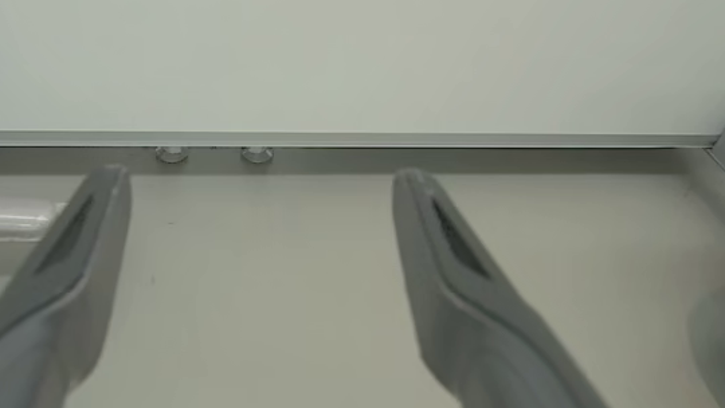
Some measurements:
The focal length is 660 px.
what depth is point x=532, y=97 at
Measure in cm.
74.4
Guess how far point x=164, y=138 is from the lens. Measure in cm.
66.5
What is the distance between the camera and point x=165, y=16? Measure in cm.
56.7
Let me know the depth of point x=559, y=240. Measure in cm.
78.1
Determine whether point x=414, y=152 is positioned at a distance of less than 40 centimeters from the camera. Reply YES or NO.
NO
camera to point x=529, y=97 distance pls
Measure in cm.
74.3
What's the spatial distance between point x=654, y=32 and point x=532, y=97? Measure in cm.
13.3
